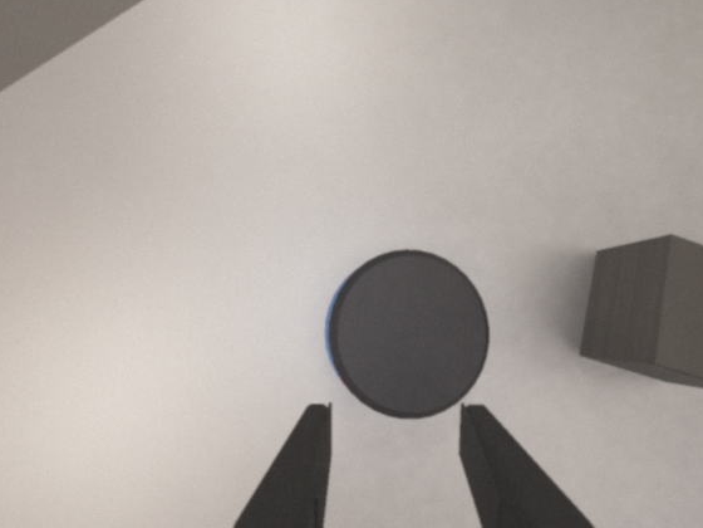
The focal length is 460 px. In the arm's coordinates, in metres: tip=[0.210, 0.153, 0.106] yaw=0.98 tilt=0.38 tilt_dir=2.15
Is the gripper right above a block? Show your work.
Block: pixel (679, 314)
Where the gripper would land: (356, 387)
Error right in the image ≈ 0.158 m
Error up in the image ≈ 0.036 m
Image right, in the arm's axes = (cos(yaw), sin(yaw)) = (cos(0.98), sin(0.98)) = (0.557, 0.830)
Image up, in the arm's axes = (-sin(yaw), cos(yaw)) = (-0.830, 0.557)
Move = error right * image right + error up * image up = 0.158 * (0.557, 0.830) + 0.036 * (-0.830, 0.557) = (0.058, 0.151) m
Goal = tip + move = (0.210, 0.153) + (0.058, 0.151) = (0.268, 0.304) m
Length of the move = sqrt(0.058^2 + 0.151^2) = 0.162 m
Lined up (within 0.02 m)? 0.162 >= 0.02, so no
